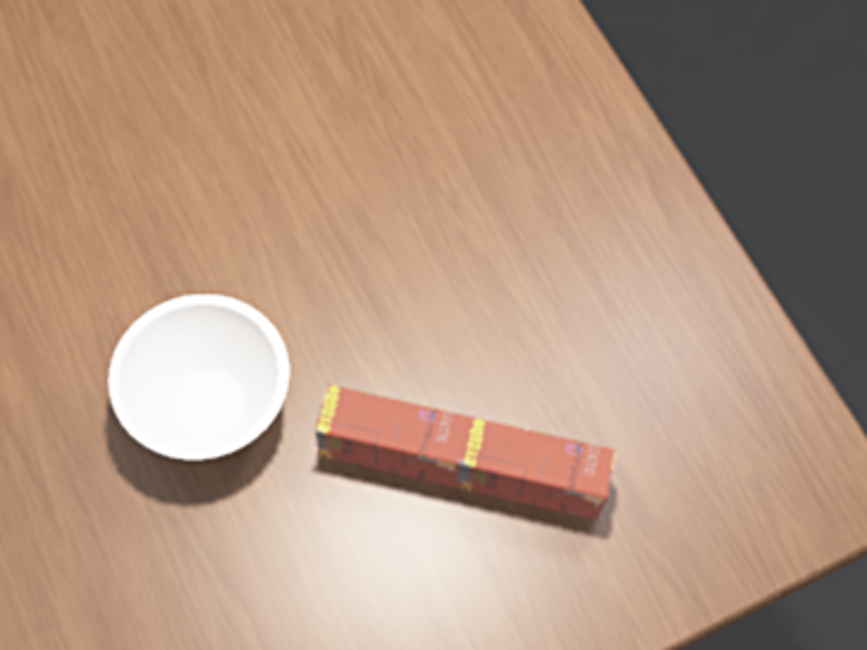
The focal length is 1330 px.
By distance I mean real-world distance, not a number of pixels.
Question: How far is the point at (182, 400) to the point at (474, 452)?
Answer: 158 mm

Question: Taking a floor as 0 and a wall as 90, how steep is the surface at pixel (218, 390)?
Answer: 0°

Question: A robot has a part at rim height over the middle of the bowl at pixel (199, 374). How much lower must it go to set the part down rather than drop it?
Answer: 37 mm

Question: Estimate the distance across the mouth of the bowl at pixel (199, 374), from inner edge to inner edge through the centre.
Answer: 78 mm

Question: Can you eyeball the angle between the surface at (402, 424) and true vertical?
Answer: 90°

